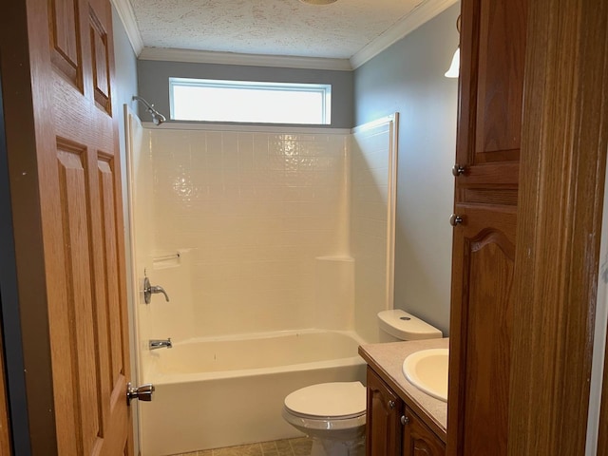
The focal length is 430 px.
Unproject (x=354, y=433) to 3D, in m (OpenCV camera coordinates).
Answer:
(0.25, 1.02, 2.15)

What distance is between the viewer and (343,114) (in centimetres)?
344

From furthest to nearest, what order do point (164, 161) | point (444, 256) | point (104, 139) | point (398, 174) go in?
1. point (164, 161)
2. point (398, 174)
3. point (444, 256)
4. point (104, 139)

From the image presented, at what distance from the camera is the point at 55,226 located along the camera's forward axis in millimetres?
646

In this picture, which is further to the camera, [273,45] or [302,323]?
[302,323]

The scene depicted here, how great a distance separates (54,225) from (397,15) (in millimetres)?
2276

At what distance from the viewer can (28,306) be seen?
569mm

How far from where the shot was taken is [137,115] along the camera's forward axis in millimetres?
2820

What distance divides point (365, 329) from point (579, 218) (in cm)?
272

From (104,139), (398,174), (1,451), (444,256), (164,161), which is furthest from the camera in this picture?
(164,161)

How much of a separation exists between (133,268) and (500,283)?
200 cm

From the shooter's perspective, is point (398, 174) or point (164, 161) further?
point (164, 161)

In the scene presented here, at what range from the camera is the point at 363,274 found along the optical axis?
325cm

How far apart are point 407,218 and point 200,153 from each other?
1.61 meters

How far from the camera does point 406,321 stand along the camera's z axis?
2295 millimetres

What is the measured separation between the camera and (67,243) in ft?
2.39

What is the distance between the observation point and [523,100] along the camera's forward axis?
68cm

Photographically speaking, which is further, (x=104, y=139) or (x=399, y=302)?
(x=399, y=302)

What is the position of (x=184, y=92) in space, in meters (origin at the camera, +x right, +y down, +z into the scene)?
(-0.88, -1.00, 3.20)

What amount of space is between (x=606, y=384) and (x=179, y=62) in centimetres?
311

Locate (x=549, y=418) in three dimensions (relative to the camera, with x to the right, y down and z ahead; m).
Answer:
(0.37, 0.29, 0.66)

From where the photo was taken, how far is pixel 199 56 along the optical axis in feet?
10.1

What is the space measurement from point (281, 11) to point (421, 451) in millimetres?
2147
